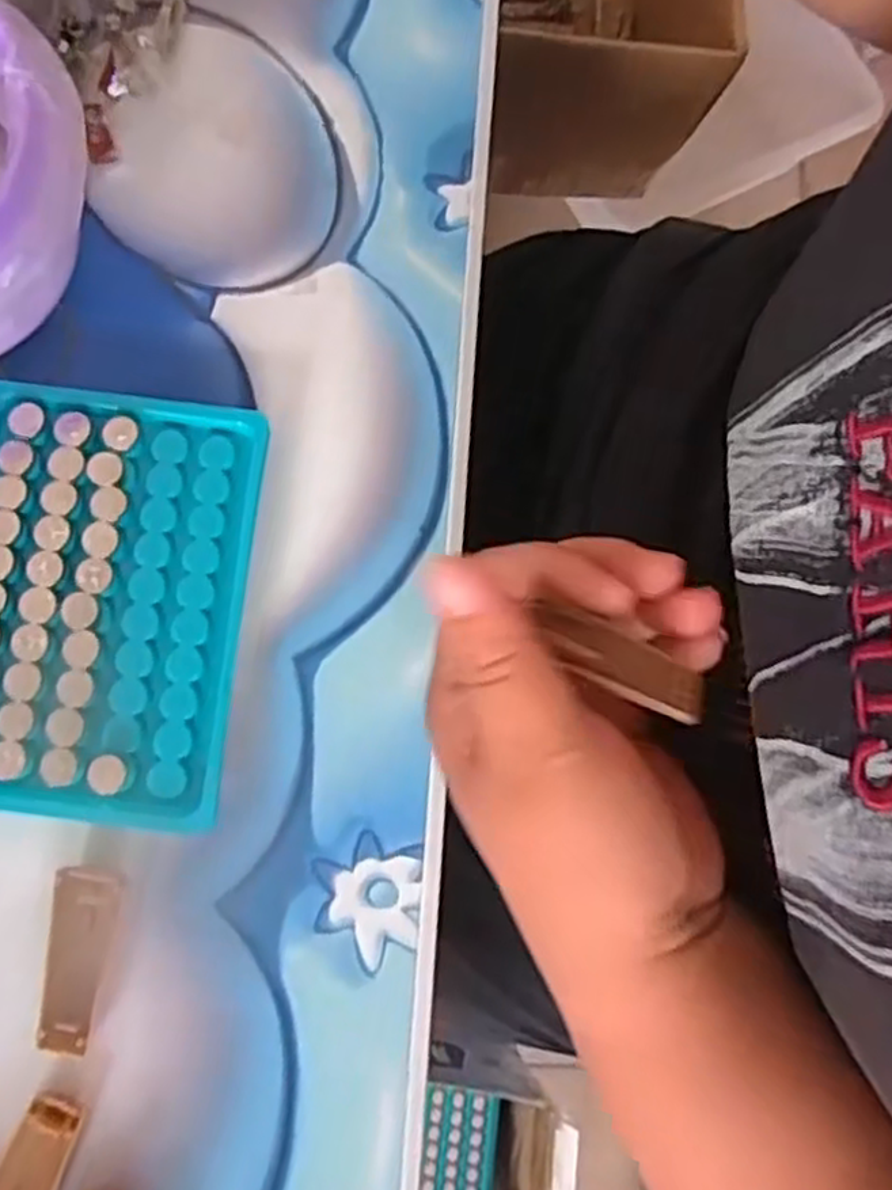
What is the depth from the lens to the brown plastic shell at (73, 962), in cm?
27.6
